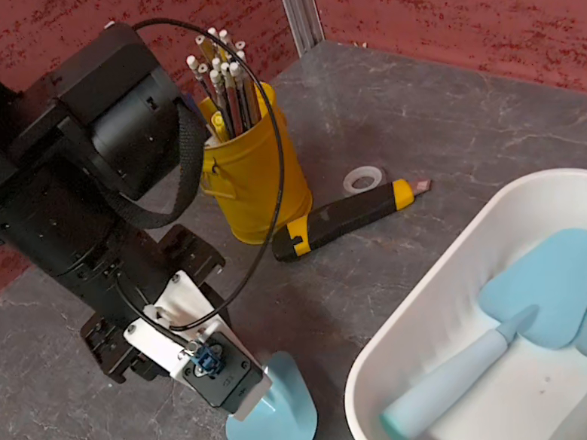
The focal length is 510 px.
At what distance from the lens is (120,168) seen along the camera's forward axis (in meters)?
0.282

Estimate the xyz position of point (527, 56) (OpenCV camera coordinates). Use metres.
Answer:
(0.263, -0.166, 0.588)

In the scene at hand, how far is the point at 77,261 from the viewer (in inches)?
11.42

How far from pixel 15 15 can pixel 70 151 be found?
423mm

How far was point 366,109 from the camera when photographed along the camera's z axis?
0.634 metres

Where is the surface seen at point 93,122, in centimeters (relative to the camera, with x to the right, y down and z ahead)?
(-10.3, -4.5, 27.6)

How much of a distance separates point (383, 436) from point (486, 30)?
1.588 feet

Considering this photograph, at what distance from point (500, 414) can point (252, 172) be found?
0.276 metres

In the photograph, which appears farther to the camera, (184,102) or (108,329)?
(108,329)

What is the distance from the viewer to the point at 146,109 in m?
0.282

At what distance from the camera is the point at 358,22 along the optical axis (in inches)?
30.41

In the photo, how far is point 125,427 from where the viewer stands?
1.346ft

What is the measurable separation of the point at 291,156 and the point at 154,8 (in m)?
0.332

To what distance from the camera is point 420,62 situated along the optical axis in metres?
0.669

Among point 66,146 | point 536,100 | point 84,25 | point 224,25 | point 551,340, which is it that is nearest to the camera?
point 66,146

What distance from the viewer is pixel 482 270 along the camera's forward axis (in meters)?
0.367

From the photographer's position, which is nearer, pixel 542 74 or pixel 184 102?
pixel 184 102

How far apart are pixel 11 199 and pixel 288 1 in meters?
0.638

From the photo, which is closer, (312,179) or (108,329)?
(108,329)

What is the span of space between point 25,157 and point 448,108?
450 millimetres

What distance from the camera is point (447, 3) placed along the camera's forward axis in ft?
2.081

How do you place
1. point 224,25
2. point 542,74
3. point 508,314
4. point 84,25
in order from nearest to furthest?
point 508,314 → point 542,74 → point 84,25 → point 224,25

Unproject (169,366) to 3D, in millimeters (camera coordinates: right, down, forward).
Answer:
(-76, 85, 307)
